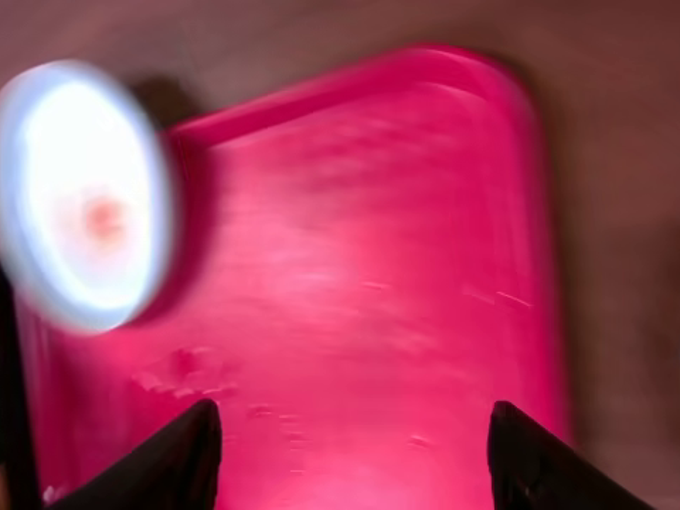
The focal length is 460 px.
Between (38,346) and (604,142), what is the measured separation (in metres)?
0.43

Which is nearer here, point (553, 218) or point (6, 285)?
point (553, 218)

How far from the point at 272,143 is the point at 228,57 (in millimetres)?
66

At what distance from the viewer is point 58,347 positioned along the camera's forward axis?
38.5 cm

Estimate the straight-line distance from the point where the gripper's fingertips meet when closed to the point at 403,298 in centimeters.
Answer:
14.5

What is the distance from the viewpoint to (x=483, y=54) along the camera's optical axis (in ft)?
0.69

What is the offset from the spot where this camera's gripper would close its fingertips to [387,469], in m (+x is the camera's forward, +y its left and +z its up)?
(0.151, -0.023, -0.081)

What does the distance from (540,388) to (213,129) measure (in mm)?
229

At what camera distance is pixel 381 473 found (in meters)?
0.25

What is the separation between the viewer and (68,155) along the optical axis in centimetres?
33.1

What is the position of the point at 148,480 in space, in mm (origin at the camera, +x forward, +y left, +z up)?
(64, 26, -31)

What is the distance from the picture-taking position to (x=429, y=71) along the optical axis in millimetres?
217

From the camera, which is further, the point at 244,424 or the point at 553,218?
the point at 244,424

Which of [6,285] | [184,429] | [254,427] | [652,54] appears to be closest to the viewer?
[184,429]

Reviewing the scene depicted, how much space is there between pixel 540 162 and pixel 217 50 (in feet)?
0.68

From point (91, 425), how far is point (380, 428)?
0.835 feet

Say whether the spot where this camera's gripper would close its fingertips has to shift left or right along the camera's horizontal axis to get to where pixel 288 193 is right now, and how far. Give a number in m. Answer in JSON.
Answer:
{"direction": "left", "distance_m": 0.032}

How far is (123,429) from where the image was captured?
350 millimetres

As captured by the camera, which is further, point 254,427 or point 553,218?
point 254,427

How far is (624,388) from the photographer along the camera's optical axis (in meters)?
0.19

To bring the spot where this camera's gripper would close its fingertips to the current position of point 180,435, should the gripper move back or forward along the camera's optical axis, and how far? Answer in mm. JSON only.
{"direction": "back", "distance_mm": 19}

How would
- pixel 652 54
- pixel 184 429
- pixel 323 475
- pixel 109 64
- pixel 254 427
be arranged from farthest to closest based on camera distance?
pixel 109 64 → pixel 254 427 → pixel 323 475 → pixel 652 54 → pixel 184 429

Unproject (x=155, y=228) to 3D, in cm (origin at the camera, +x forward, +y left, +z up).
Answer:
(29.3, 11.6, 1.7)

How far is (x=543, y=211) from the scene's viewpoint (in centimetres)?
20.2

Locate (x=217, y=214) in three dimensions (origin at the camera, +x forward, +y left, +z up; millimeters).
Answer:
(294, 77, 26)

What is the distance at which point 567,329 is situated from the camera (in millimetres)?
200

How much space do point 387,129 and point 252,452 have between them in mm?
211
